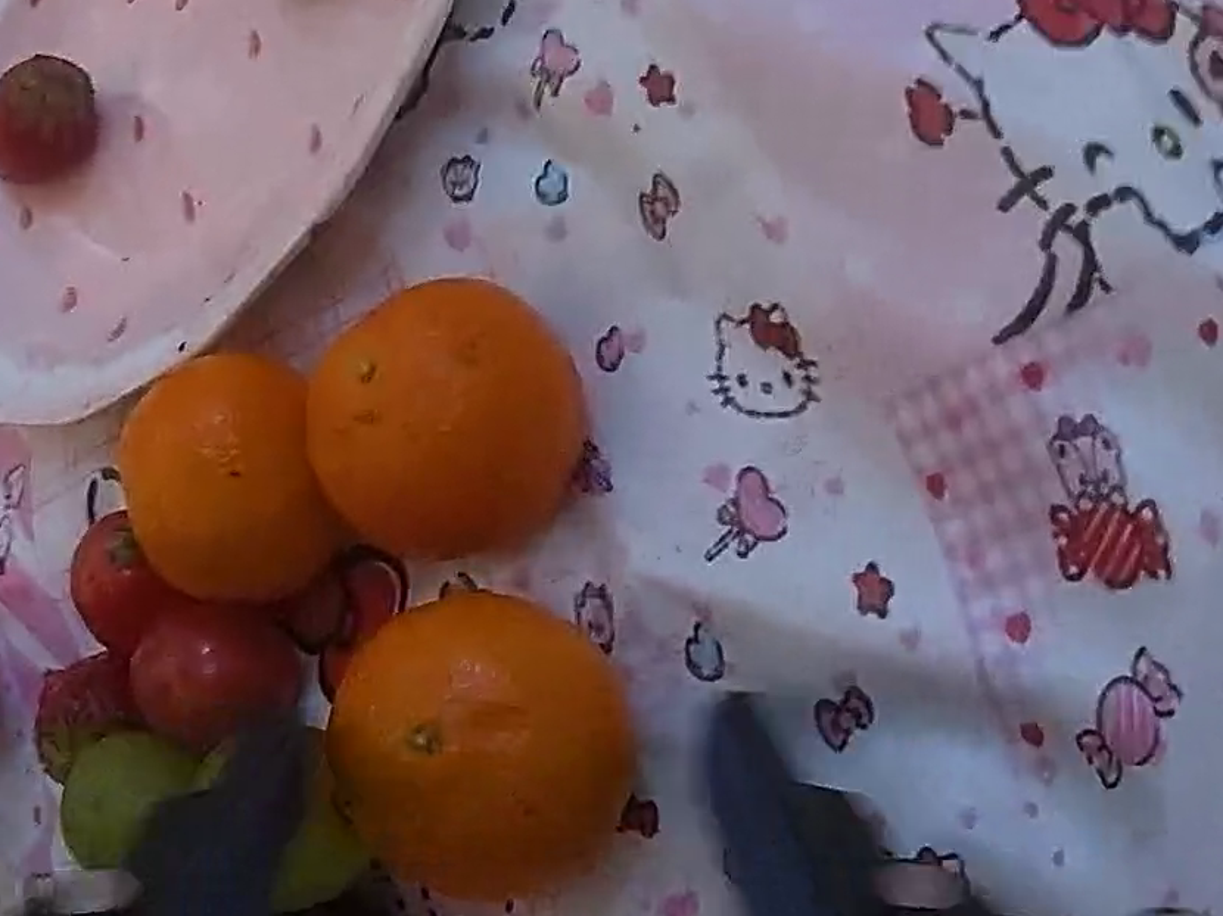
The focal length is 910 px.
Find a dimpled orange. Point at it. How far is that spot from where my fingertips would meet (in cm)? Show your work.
Where the fingertips would meet: pixel (513, 736), depth ~ 12.9 cm
Dimpled orange: pixel (476, 748), depth ~ 10.8 cm
Ahead = object depth - fingertip depth = 10.8 - 12.9 = -2.1 cm
Right of the fingertips ~ -0.5 cm
Down from the fingertips ~ -0.4 cm
Total distance = sqrt(ahead**2 + right**2 + down**2) = sqrt((-2.1)**2 + (-0.5)**2 + (-0.4)**2) = 2.2 cm
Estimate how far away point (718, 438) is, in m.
0.129
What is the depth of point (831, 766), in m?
0.112
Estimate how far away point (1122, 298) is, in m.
0.091
